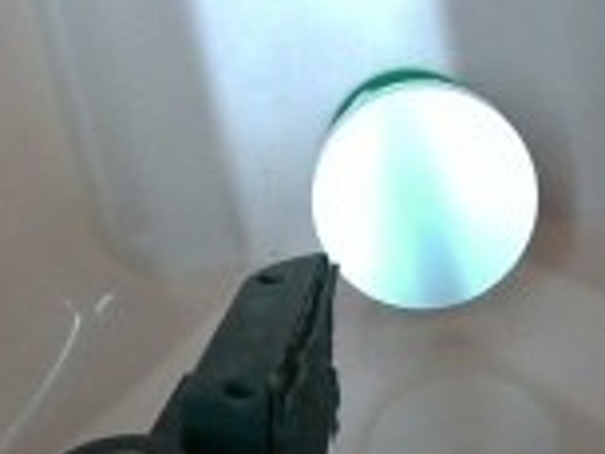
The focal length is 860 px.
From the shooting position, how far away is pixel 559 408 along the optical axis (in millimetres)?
130

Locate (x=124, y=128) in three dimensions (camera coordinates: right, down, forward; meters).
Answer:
(-0.040, -0.023, 0.209)

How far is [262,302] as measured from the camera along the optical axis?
89 mm

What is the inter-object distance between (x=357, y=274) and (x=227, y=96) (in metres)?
0.069

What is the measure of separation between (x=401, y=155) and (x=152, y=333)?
8.3 cm

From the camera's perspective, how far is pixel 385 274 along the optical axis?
0.153 meters

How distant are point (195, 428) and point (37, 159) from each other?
14.5 centimetres

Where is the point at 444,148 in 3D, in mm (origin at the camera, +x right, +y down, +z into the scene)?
(25, -14, 147)

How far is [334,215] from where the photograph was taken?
0.152 metres

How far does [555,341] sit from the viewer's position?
15.3 centimetres

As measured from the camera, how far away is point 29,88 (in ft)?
0.672

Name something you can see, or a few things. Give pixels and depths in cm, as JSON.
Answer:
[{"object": "bottle", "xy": [425, 199], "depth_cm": 15.0}]

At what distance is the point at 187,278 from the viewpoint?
21.5cm

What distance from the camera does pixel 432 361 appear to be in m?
0.153

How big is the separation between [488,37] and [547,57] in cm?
1.5
